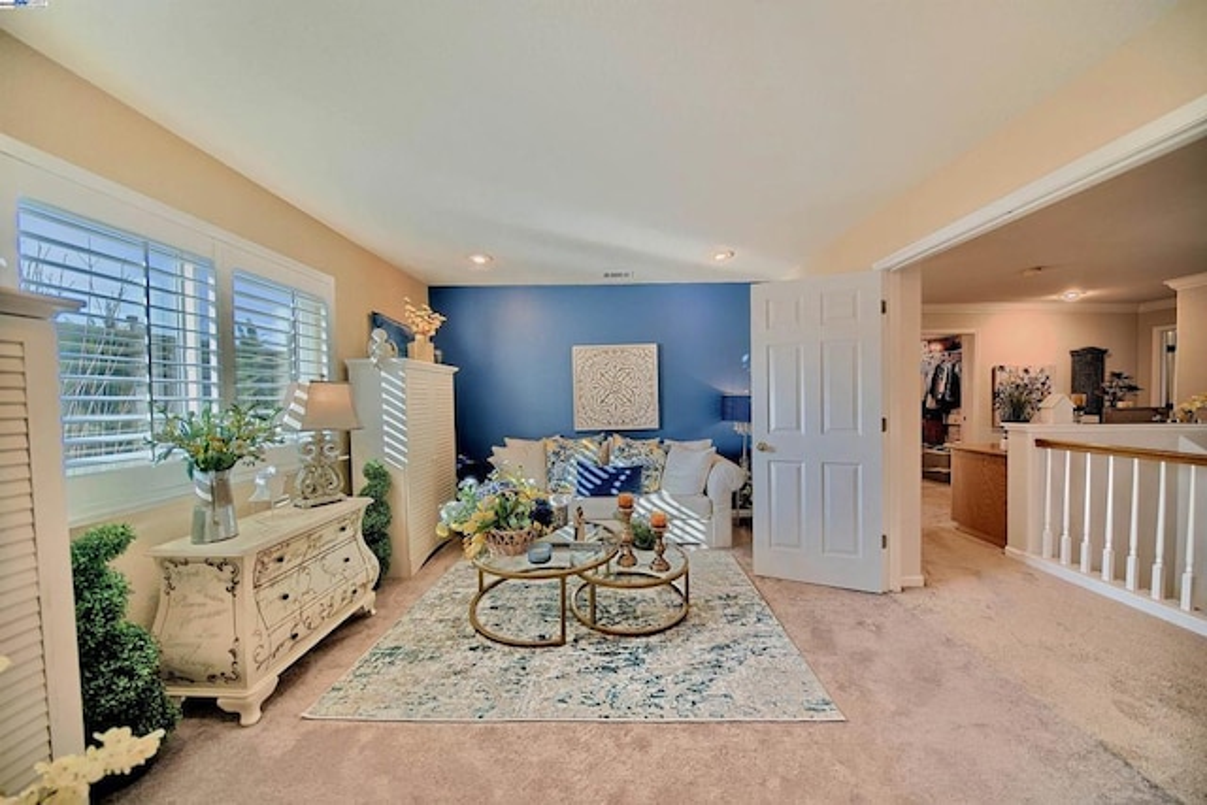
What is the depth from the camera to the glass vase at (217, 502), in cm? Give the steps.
Edges: (217, 470), (214, 542)
Physical size across the line of sight ≈ 30.0 cm
Apparent size = sqrt((217 - 214)^2 + (542 - 470)^2) = 72 px
Focal length ≈ 440 px
Depth = focal length * physical size / apparent size = 440 * 30.0 / 72 = 183.3 cm
